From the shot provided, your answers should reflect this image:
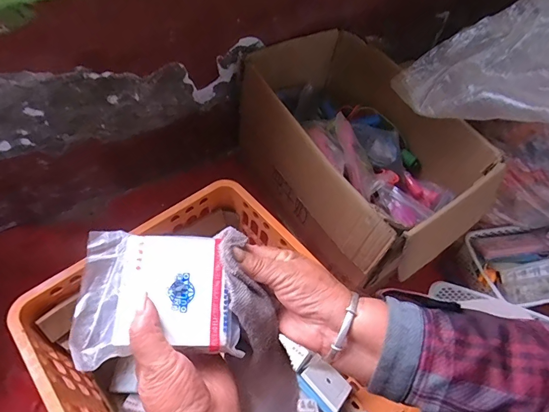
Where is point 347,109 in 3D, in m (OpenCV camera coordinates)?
(0.183, -0.240, 0.953)

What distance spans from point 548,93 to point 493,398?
0.599 metres

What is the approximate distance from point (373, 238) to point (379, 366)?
392 millimetres

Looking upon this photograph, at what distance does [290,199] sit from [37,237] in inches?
24.05

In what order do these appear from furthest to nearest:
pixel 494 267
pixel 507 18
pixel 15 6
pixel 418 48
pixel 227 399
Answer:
pixel 418 48, pixel 494 267, pixel 507 18, pixel 15 6, pixel 227 399

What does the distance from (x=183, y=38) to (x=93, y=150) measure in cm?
32.0

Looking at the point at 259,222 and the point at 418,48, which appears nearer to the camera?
the point at 259,222

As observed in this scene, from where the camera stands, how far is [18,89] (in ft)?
2.220

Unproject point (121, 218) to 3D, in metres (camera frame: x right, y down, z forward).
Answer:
(-0.400, 0.032, 1.000)

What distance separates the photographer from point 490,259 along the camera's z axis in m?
0.890

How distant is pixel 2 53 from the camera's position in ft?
2.036

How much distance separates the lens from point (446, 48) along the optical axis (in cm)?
77.5

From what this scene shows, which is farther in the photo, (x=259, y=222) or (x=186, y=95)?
(x=186, y=95)

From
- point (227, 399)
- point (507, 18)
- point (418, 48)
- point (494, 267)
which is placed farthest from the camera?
point (418, 48)

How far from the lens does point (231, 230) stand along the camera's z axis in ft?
1.142

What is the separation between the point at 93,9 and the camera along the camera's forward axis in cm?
64.7

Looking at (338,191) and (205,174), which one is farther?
(205,174)

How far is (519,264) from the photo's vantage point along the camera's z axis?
2.895 ft

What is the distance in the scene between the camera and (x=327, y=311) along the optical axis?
311 millimetres

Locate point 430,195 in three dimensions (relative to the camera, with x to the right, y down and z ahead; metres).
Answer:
(0.373, -0.026, 0.914)

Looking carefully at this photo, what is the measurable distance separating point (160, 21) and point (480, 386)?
0.755m

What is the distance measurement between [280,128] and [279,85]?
0.948 feet

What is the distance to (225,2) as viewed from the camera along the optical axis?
2.573ft
